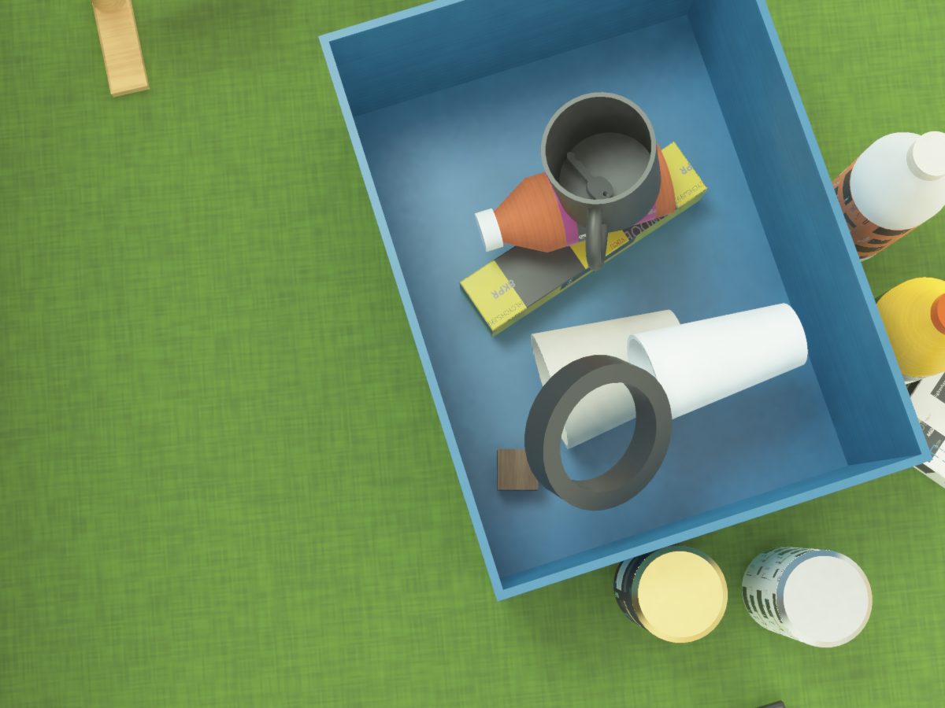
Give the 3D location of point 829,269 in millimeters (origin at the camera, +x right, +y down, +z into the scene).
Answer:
(252, -60, 906)

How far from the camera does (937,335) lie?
2.772 ft

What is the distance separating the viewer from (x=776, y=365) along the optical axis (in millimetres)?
893

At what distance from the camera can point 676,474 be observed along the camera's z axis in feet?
3.301

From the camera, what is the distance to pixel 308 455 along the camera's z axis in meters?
1.011

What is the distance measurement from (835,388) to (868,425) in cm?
5.6

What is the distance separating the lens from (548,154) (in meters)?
0.870

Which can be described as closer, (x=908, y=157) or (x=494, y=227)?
(x=908, y=157)

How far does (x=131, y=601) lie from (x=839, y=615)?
20.81 inches

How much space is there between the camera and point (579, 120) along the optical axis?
891 millimetres

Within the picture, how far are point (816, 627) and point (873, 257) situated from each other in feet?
1.050

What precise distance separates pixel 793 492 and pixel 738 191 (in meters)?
0.273

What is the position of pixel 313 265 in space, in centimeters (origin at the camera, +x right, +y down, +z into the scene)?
(-12.8, -7.1, 103.1)

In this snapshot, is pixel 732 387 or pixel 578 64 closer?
pixel 732 387

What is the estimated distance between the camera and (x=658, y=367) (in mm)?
870

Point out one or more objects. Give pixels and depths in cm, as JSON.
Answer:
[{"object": "cube", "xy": [514, 471], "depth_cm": 97.6}]

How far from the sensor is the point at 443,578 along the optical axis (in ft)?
3.276
